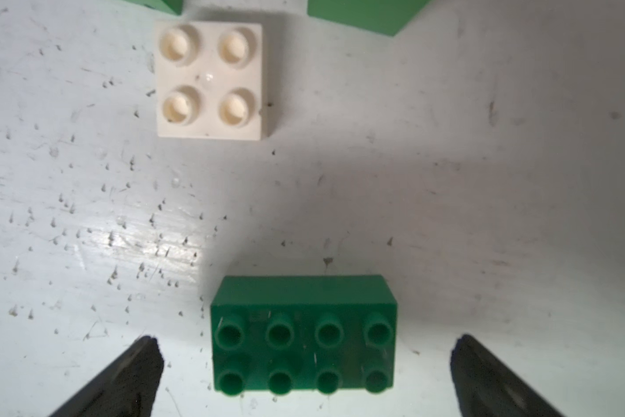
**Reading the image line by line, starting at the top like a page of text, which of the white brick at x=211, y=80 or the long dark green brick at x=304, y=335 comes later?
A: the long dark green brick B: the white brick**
A: the long dark green brick

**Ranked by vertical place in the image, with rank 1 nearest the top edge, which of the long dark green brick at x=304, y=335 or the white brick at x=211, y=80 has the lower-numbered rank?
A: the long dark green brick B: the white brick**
B: the white brick

